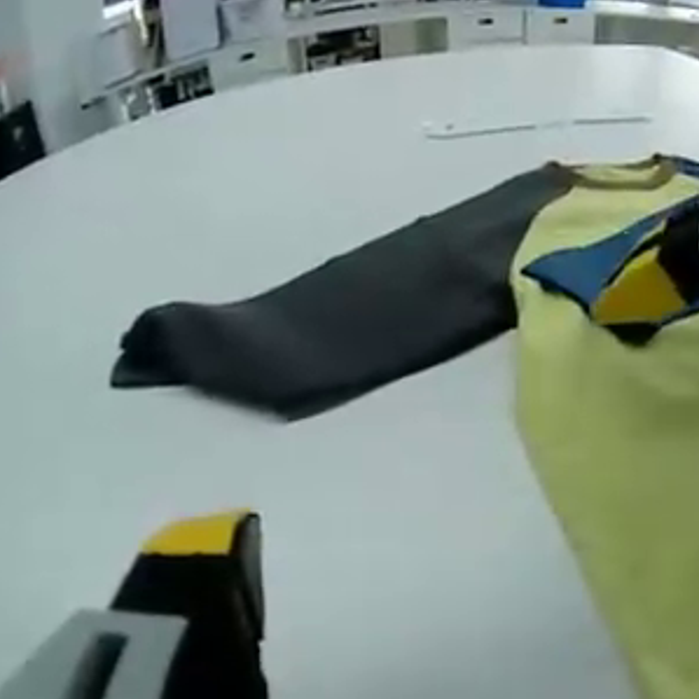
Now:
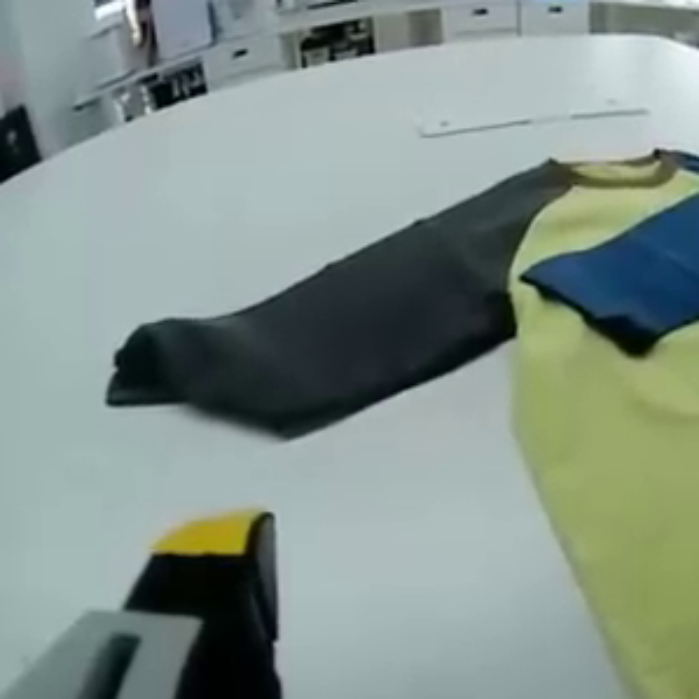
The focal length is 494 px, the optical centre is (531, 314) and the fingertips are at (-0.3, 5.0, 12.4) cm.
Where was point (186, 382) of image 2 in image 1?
[190, 365]
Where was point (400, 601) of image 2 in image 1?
[397, 580]
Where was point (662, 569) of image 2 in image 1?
[660, 553]
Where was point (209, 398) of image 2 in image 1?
[213, 381]
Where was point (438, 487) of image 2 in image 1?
[438, 469]
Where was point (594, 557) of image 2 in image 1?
[593, 541]
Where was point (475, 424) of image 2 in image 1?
[476, 409]
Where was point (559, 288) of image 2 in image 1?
[560, 282]
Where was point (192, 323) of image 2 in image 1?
[197, 308]
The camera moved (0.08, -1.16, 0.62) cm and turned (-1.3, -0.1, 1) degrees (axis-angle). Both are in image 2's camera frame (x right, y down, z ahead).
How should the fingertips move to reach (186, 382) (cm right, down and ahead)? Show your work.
In image 1: (190, 365)
Lens distortion: too large to triangulate
Estimated depth ≈ 22.9 cm
Right of the camera ≈ -19.7 cm
Down from the camera ≈ 3.9 cm
Offset = (right, down, depth) - fingertips = (-19.7, 3.9, 22.9) - (-0.3, 5.0, 12.4) = (-19.4, -1.1, 10.5) cm
If I closed now, would that point be between the fingertips? no
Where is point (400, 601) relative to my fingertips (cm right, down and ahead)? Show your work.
In image 1: (397, 580)
Lens distortion: too large to triangulate
Estimated depth ≈ 16.3 cm
Right of the camera ≈ -5.1 cm
Down from the camera ≈ 11.2 cm
Offset = (right, down, depth) - fingertips = (-5.1, 11.2, 16.3) - (-0.3, 5.0, 12.4) = (-4.8, 6.2, 3.9) cm
If I closed now, would that point be between the fingertips? no
